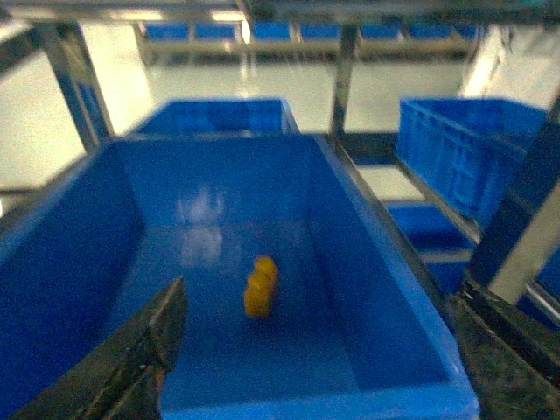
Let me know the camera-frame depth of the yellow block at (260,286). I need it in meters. The depth is 0.44 meters.
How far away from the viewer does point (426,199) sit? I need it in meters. Estimated at 0.88 meters.
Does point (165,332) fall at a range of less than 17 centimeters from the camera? yes
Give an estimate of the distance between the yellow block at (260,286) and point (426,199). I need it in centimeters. Around 60 centimeters, point to point.
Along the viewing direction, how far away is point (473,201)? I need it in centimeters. Somewhere near 68 centimeters.
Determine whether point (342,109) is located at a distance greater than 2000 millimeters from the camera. no
